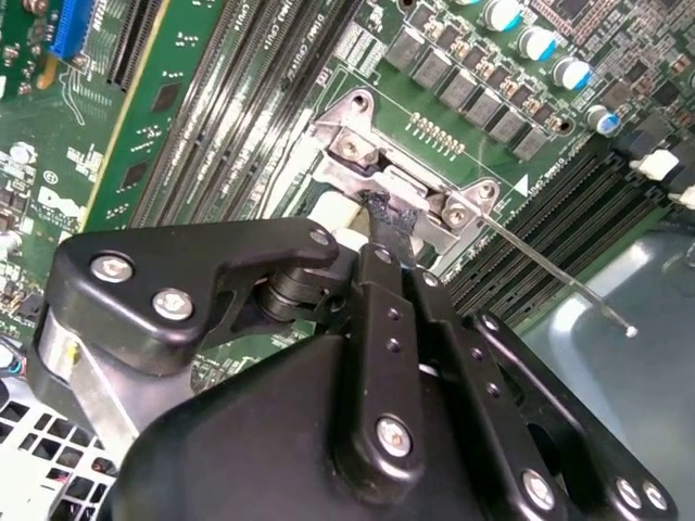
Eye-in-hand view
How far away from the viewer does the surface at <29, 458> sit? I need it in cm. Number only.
23.4

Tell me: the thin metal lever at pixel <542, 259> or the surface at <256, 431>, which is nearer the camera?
surface at <256, 431>

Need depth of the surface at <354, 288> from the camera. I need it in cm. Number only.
10.5

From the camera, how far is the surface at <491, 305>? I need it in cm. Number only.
18.4

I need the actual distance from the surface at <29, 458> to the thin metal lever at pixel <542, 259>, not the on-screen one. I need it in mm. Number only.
282

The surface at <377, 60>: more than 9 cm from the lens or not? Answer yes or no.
yes

